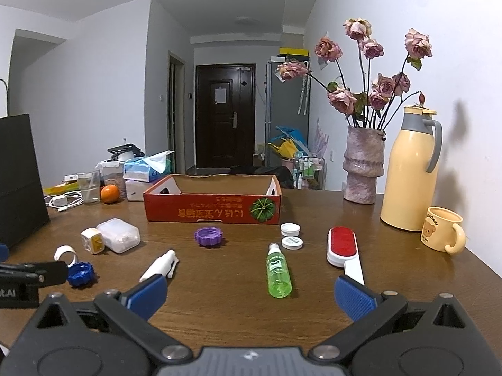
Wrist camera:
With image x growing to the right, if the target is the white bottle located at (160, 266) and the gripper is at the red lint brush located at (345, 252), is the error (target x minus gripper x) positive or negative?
negative

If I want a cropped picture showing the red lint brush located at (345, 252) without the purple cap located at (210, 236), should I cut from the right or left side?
left

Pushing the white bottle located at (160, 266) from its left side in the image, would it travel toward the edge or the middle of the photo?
the middle

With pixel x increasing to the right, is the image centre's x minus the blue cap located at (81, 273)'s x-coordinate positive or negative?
positive

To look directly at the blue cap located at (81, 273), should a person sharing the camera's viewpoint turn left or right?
left

